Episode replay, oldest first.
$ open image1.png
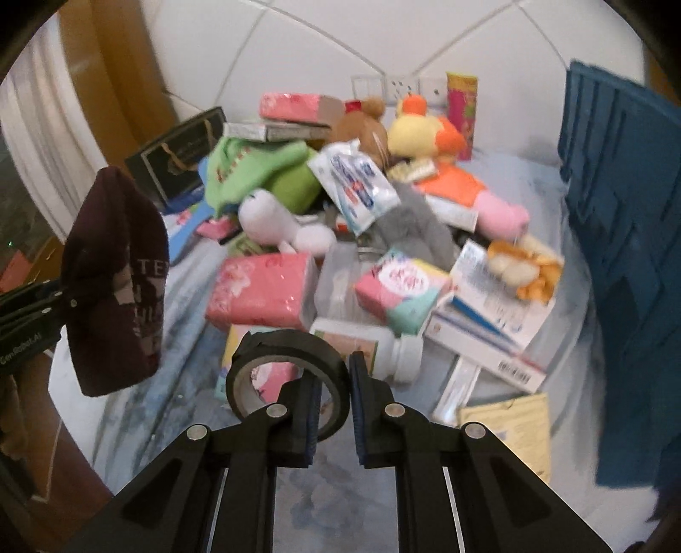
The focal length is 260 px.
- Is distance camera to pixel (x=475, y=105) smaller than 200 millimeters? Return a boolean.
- False
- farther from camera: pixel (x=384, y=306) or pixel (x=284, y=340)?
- Pixel (x=384, y=306)
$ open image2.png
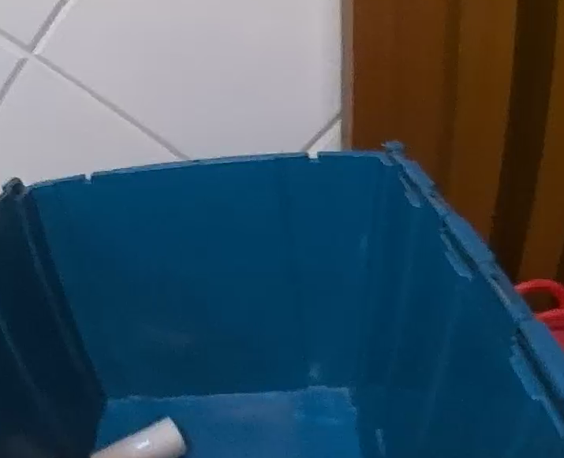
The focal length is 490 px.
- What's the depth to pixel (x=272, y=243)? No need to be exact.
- 513 millimeters
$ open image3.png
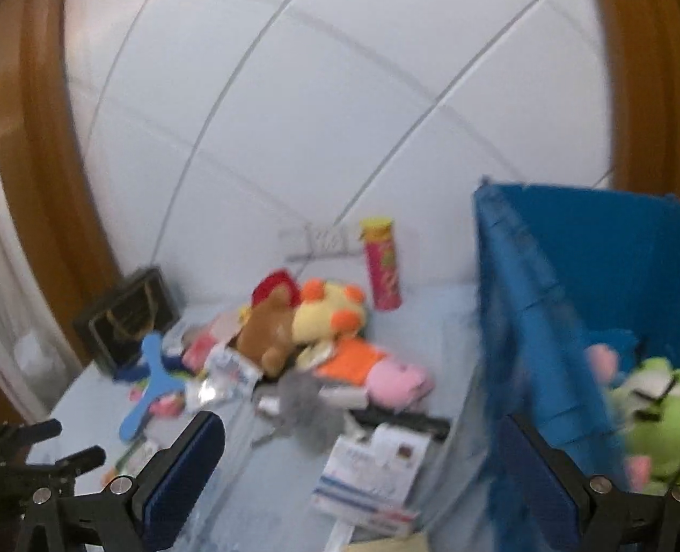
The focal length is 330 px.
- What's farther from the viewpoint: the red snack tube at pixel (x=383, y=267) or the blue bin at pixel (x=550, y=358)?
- The red snack tube
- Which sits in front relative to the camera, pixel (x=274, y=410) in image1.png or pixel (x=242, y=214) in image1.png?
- Pixel (x=274, y=410) in image1.png
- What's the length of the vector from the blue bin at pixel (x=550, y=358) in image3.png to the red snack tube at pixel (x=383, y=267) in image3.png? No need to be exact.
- 544 millimeters
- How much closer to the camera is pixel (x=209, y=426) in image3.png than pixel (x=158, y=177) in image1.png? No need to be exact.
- 382 millimeters
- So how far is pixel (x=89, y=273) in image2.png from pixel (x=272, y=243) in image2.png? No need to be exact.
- 208 millimeters
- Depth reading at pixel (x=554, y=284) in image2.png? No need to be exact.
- 614 millimeters
